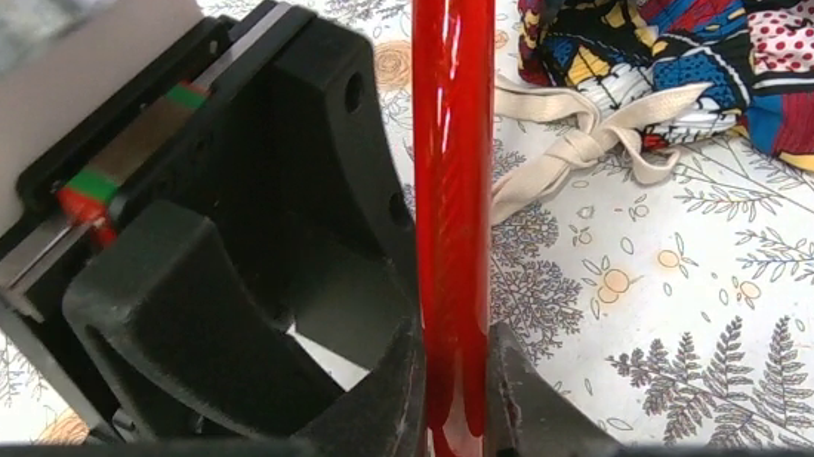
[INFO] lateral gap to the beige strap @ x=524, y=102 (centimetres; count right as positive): 3.1
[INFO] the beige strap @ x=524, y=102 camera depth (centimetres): 31.7
